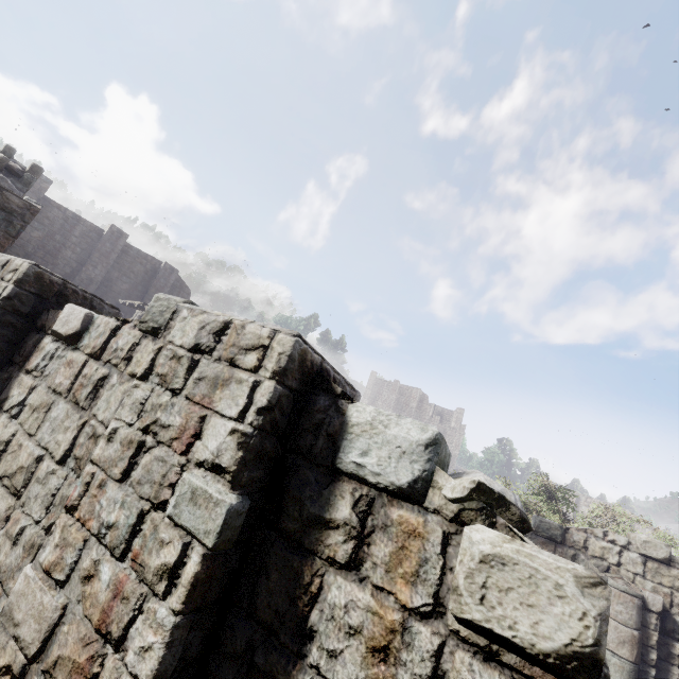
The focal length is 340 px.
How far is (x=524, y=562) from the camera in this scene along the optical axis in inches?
64.6

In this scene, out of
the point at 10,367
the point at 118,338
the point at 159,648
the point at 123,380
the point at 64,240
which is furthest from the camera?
the point at 64,240

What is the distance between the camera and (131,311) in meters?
26.0

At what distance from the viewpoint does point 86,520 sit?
2.26 metres

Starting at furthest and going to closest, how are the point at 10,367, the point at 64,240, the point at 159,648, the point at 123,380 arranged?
the point at 64,240 > the point at 10,367 > the point at 123,380 > the point at 159,648

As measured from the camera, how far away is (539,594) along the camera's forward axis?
1578 millimetres

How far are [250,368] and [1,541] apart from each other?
9.77 ft

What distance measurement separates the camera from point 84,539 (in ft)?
7.21

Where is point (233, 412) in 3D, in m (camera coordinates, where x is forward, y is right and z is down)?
(2.19, -0.68, 0.47)

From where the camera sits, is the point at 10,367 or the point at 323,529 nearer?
the point at 323,529

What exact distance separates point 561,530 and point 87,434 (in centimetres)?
1070

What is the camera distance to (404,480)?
78.5 inches

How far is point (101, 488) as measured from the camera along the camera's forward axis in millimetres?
2322

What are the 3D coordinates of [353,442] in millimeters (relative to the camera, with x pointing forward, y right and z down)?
(2188, 92, 667)

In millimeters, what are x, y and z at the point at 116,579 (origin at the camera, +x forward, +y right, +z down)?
(1996, -1313, 1413)

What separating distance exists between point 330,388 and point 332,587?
1175 millimetres

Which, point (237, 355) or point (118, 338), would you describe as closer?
point (237, 355)

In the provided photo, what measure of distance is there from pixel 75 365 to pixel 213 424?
2.56m

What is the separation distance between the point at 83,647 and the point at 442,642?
1966mm

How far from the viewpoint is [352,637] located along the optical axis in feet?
5.91

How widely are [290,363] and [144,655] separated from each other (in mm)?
1696

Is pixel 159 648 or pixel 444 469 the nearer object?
pixel 159 648

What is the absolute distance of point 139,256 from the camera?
26062 millimetres
